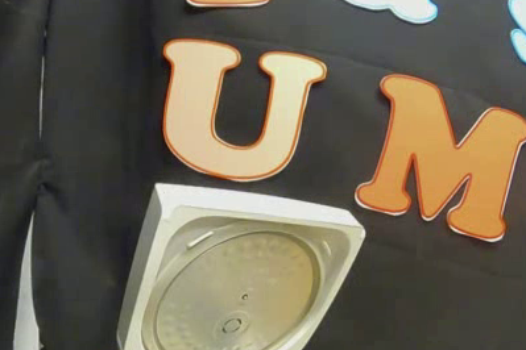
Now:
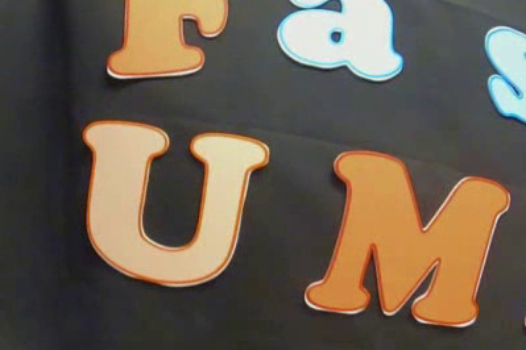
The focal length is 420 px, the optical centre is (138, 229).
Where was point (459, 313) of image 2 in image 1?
[489, 228]
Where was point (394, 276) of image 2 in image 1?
[432, 185]
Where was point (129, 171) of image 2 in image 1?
[204, 80]
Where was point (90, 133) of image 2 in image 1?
[169, 49]
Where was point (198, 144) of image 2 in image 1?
[266, 59]
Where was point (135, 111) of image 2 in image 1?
[209, 33]
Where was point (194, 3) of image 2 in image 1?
out of view
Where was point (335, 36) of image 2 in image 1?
out of view
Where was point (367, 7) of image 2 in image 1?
out of view
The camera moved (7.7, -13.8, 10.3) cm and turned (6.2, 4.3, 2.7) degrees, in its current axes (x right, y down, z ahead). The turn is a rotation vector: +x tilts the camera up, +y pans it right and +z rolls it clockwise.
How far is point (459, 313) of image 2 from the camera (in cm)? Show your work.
In image 1: (489, 228)
Lens distortion: too large to triangulate
Estimated depth: about 58.2 cm
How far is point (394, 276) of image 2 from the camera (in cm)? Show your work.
In image 1: (432, 185)
Lens distortion: too large to triangulate
Estimated depth: about 61.5 cm
